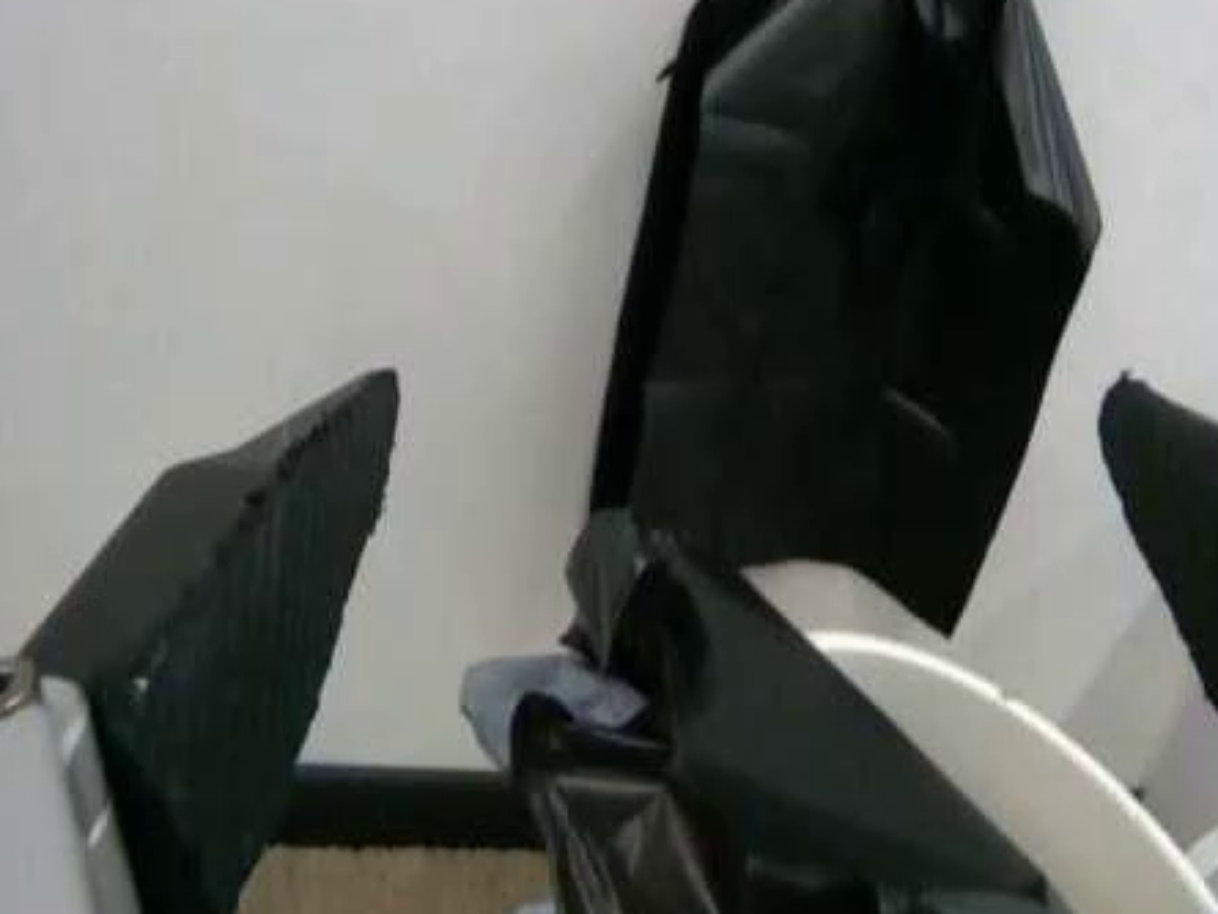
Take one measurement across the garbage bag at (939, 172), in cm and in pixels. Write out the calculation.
True span ≈ 26.4 cm
Edge pixels: (670, 88), (1099, 223)
Span in pixels = √((1099 - 670)² + (223 - 88)²) = 450 px
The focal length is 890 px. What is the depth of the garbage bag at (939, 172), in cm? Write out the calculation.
Distance from the camera = focal length · true span / span in pixels = 890 · 26.4 / 450 = 52.2 cm
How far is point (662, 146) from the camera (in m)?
0.53
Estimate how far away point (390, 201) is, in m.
0.51
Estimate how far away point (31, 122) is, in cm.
44.2
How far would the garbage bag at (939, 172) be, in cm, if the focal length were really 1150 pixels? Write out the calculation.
Distance from the camera = focal length · true span / span in pixels = 1150 · 26.4 / 450 = 67.5 cm
